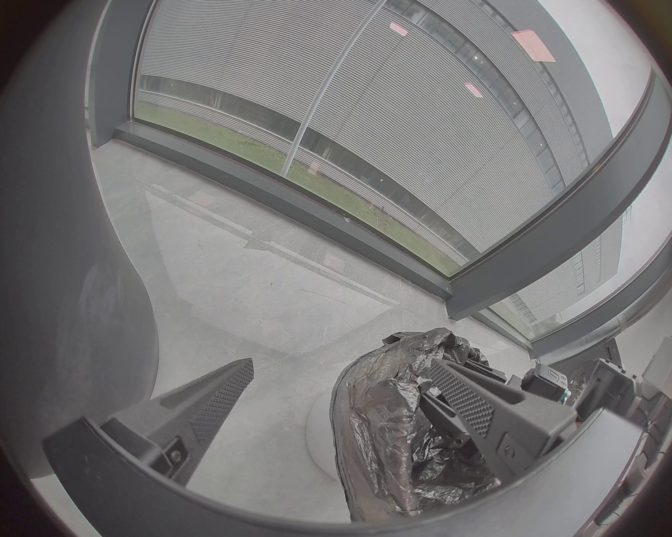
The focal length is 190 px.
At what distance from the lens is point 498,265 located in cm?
53.2

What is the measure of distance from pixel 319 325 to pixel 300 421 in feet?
0.62

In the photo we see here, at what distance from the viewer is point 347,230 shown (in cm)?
52.9

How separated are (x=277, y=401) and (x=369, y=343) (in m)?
0.24

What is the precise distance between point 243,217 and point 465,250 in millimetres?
727

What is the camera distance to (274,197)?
0.46 meters

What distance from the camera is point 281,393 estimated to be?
0.908 feet

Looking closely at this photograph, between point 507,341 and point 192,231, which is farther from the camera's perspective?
point 507,341

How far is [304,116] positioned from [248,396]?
23.23 inches

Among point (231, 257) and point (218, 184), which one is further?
point (218, 184)

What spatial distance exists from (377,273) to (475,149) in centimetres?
44.3

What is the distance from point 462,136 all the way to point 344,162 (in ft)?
1.02

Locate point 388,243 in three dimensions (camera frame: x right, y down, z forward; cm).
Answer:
(17.5, -8.1, 60.6)

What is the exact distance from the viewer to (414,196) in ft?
1.63

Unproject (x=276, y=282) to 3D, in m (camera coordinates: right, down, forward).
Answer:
(-0.124, 0.030, 0.383)

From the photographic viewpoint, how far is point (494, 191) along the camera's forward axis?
0.42 meters

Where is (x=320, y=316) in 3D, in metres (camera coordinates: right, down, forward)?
(-0.033, 0.103, 0.395)

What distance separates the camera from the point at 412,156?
41.5 cm

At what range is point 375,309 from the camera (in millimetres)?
487

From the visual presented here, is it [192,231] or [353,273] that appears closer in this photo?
[192,231]

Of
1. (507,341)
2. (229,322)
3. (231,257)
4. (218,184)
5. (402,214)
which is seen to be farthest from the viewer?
(507,341)

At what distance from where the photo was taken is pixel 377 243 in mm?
572

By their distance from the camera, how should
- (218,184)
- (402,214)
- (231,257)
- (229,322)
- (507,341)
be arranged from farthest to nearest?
(507,341)
(402,214)
(218,184)
(231,257)
(229,322)
